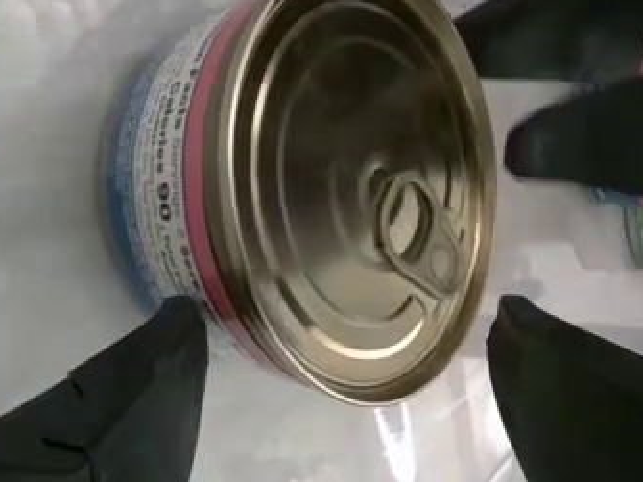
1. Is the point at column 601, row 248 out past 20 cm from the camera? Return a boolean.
true
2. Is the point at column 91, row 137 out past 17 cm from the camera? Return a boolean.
false
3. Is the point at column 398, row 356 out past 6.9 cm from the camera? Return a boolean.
true
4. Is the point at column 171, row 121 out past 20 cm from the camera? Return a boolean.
false
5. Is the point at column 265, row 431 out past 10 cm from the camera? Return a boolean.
true
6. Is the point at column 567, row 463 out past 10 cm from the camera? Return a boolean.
false
